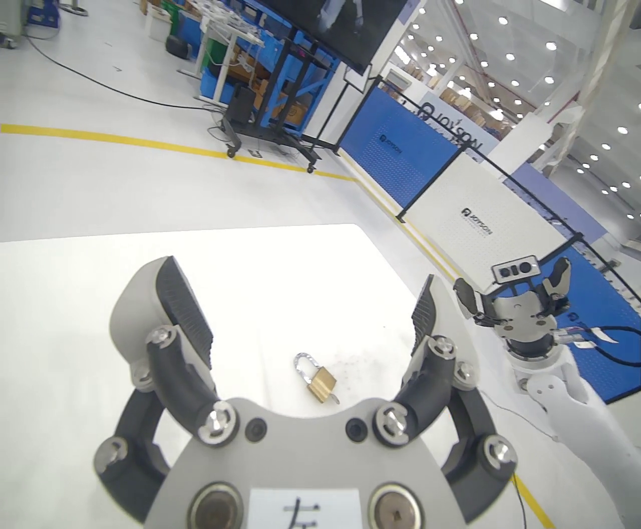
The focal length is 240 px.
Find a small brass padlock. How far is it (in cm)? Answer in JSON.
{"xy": [321, 386], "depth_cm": 36.1}
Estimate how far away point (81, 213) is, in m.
1.056
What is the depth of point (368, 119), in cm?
320.7
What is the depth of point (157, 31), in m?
3.094
